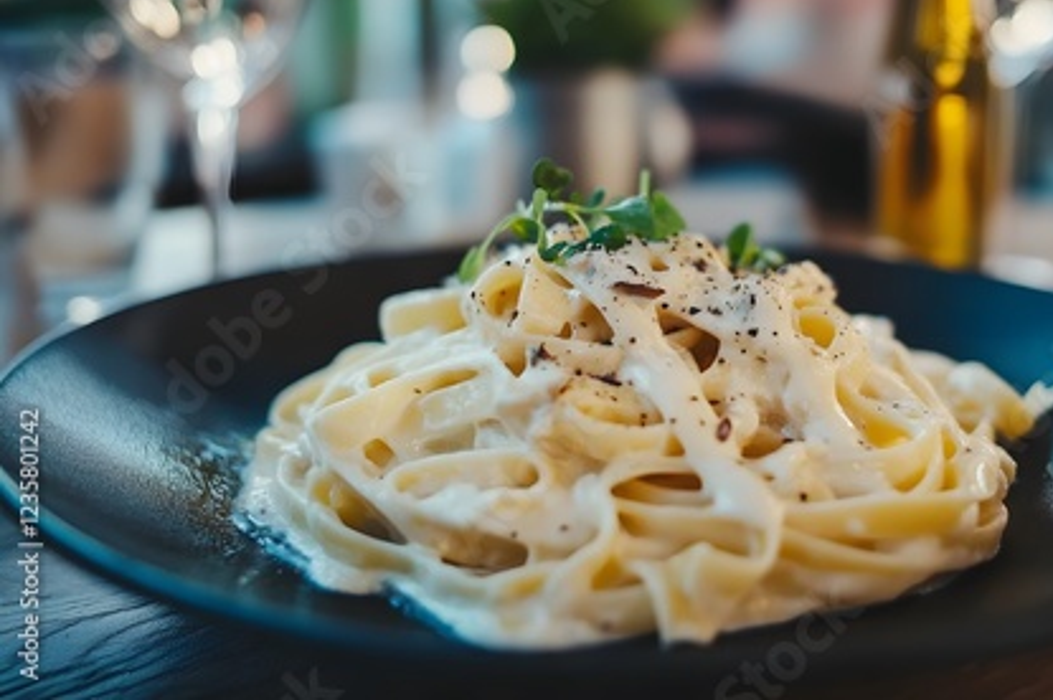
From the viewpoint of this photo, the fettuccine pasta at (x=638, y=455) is sixteen inches away.
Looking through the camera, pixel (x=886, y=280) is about twenty-one inches away.
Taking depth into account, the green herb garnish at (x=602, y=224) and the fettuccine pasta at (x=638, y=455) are three inches apart.
